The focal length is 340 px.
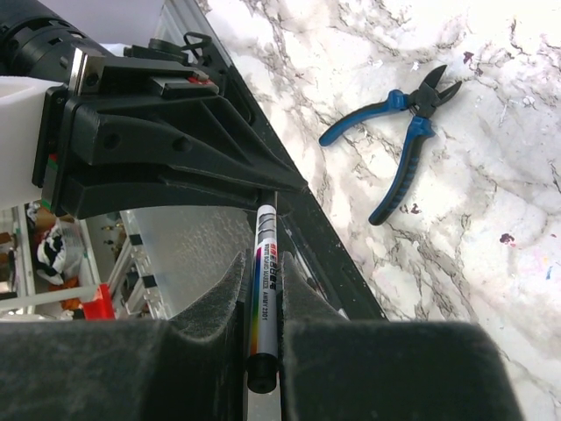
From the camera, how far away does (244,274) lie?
0.114 meters

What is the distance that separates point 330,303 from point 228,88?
1.124 ft

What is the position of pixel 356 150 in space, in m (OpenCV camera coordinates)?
(0.079, -0.067, 0.370)

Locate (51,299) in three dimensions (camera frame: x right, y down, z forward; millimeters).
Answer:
(-1249, 466, 1829)

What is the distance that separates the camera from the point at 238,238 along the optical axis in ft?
1.759

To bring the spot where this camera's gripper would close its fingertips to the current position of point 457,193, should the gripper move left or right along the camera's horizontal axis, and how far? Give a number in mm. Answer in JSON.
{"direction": "right", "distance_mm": 156}

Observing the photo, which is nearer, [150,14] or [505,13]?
[505,13]

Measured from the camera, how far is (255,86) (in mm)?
489

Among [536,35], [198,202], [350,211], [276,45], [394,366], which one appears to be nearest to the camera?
[394,366]

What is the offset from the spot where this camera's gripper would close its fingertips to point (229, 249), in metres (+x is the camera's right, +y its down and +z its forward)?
(-0.082, 0.040, 0.408)

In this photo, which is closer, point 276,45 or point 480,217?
point 480,217

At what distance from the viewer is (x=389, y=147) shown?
0.340m

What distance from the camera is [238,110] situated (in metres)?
0.501

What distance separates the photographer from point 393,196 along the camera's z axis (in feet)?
1.056

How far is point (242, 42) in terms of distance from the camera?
0.506 m

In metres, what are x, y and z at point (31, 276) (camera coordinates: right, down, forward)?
(-1.378, 0.348, 1.855)

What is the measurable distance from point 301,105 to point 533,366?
34.5 cm

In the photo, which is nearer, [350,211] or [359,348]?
[359,348]

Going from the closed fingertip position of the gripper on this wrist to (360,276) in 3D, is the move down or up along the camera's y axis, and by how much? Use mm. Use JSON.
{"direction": "down", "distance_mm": 50}

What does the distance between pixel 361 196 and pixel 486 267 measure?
13.6 cm

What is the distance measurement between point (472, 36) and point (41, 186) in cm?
32.2

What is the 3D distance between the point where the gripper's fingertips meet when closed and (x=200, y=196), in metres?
0.063

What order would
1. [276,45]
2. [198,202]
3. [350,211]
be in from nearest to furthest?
[198,202], [350,211], [276,45]

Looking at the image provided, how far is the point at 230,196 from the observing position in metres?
0.195

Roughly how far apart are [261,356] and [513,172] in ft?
0.852

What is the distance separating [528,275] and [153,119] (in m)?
0.283

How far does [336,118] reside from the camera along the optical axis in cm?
38.7
